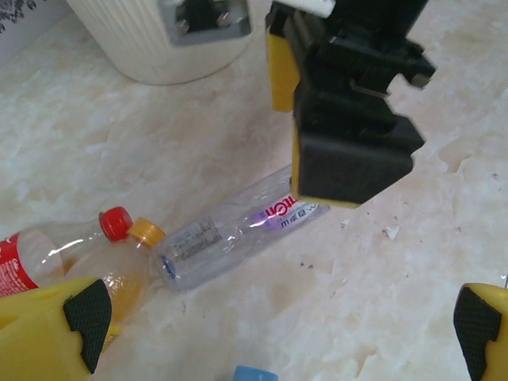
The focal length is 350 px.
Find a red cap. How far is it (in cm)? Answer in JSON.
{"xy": [116, 221], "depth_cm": 31.5}
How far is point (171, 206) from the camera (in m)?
0.362
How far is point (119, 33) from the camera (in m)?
0.387
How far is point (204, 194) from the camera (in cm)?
36.6
